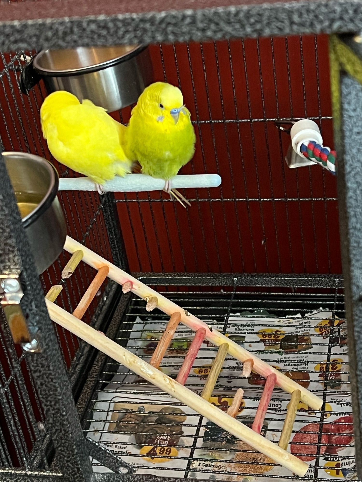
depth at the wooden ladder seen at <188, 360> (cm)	94.1
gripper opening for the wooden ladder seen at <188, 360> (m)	0.086
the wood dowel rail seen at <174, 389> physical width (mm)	13
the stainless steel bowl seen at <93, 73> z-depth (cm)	92.4
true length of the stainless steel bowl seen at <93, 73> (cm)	14.4
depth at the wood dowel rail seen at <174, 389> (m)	0.894
